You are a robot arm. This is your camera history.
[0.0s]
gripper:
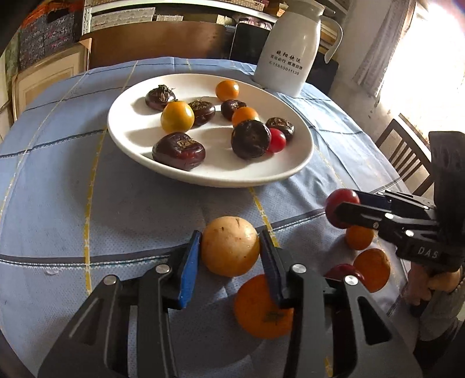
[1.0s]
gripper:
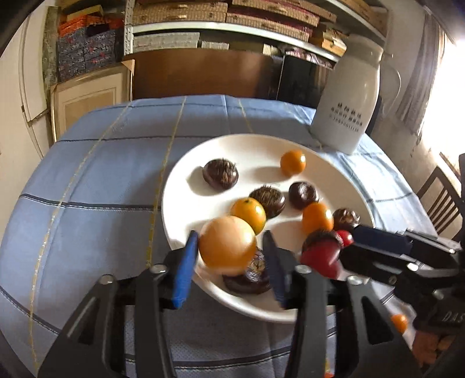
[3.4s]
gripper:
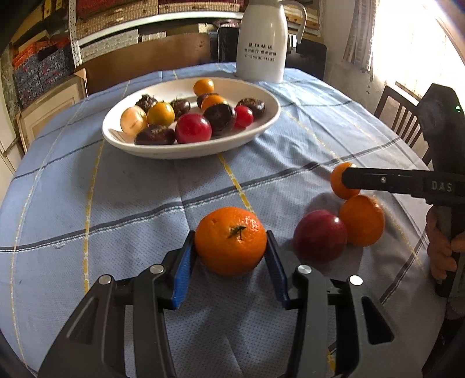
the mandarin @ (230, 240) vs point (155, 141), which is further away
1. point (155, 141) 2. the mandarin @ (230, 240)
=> 1.
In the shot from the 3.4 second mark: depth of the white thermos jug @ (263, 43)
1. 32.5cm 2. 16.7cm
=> 1.
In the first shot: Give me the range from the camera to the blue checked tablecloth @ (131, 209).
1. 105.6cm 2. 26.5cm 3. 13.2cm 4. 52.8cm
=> 3.
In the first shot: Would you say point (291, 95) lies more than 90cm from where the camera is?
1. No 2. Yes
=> 1.
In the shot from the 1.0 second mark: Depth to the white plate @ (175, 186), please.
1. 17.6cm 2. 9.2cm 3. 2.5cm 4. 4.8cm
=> 1.
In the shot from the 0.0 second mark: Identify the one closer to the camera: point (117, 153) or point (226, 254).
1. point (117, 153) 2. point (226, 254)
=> 2.
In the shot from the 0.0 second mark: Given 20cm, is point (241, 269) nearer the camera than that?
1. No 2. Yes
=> 2.
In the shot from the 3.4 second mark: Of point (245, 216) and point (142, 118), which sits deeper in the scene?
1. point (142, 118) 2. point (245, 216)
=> 1.
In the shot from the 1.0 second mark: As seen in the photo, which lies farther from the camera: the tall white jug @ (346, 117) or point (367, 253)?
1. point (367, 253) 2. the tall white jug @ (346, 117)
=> 2.
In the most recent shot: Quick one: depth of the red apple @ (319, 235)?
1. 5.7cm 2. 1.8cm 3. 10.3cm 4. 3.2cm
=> 3.
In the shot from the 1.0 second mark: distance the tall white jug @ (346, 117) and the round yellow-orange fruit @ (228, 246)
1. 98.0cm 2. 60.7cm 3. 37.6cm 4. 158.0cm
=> 3.
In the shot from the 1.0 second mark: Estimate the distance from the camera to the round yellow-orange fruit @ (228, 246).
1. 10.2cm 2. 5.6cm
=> 1.
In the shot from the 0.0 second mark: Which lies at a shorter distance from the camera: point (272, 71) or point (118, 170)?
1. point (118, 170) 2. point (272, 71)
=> 1.
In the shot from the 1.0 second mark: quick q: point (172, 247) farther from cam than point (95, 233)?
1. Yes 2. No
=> 2.
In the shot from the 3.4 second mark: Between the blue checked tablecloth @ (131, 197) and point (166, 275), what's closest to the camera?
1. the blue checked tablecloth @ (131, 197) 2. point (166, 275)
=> 2.
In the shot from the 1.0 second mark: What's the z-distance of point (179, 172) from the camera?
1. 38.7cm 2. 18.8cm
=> 2.
